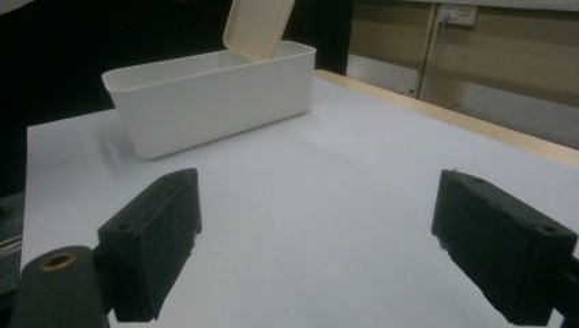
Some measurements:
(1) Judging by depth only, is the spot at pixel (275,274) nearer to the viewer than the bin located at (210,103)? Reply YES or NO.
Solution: YES.
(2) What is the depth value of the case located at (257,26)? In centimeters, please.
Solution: 39.9 cm.
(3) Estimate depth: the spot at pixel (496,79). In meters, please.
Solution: 1.429 m.
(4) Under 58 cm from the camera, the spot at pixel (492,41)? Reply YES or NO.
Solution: NO.
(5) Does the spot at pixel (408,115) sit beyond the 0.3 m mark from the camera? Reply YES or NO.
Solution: YES.
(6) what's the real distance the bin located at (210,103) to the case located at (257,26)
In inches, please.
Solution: 5.0 in.
